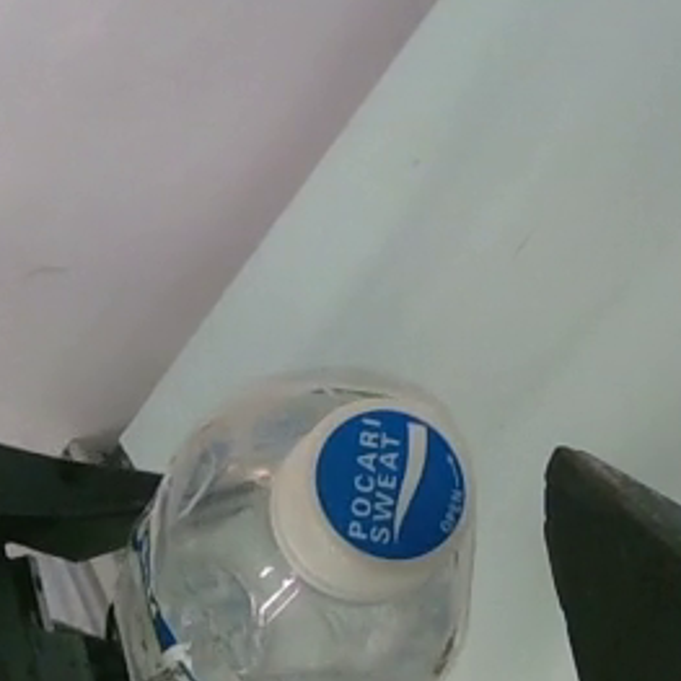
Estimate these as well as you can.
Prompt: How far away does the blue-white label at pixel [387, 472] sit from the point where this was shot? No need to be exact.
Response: 17 centimeters

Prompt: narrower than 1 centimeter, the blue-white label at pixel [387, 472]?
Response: no

